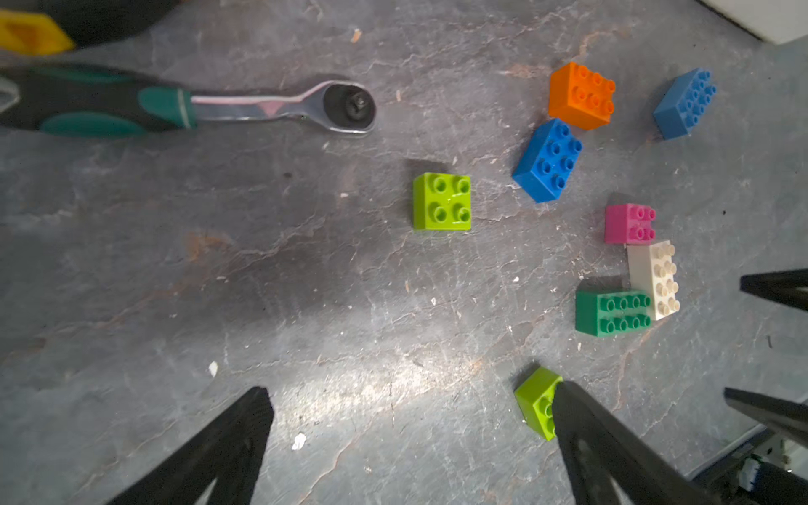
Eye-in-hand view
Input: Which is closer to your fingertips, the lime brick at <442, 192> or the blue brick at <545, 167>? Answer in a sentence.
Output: That would be the lime brick.
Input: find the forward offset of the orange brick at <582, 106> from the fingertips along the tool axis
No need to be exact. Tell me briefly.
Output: 18 centimeters ahead.
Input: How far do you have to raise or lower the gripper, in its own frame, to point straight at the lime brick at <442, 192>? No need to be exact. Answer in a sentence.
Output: The up/down move of the end effector in its own frame that lines it up with the lime brick at <442, 192> is 4 centimeters up.
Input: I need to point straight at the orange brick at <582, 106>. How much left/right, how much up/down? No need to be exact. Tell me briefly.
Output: Just 13 centimeters to the right and 8 centimeters up.
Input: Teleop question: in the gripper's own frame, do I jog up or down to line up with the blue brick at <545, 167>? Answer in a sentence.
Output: In the tool frame, pointing straight at the blue brick at <545, 167> requires the gripper to move up.
